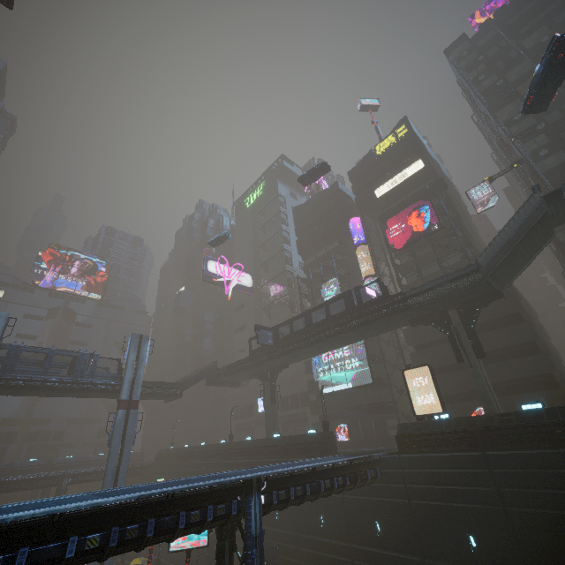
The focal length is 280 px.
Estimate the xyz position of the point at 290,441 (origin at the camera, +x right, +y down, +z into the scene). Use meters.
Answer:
(0.92, 17.42, 30.89)

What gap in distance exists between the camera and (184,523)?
12.2m

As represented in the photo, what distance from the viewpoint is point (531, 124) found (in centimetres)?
3059

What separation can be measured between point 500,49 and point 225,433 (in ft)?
276

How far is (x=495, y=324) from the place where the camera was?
97.2ft

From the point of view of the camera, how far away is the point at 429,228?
3484 cm

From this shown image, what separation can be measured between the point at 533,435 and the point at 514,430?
0.93m

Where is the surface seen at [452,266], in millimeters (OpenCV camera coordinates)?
(20547, -1975, 34156)

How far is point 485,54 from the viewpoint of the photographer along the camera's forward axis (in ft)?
126

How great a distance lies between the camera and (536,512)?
15844 millimetres

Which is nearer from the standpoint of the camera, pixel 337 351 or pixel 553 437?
pixel 553 437

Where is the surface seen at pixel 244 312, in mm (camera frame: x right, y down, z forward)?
(-9779, 7531, 71938)

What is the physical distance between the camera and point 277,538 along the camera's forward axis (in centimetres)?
2784

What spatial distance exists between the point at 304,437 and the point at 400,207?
3256cm

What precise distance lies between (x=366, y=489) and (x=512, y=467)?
10.7 meters

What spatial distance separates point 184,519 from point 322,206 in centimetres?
5159

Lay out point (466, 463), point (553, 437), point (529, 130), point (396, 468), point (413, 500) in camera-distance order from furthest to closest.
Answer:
point (529, 130)
point (396, 468)
point (413, 500)
point (466, 463)
point (553, 437)

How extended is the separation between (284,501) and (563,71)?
32.0 meters

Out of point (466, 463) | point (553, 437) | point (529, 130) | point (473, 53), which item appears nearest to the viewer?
point (553, 437)

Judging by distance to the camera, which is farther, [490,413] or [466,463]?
[490,413]

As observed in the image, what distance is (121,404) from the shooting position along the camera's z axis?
106ft

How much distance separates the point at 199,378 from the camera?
137ft
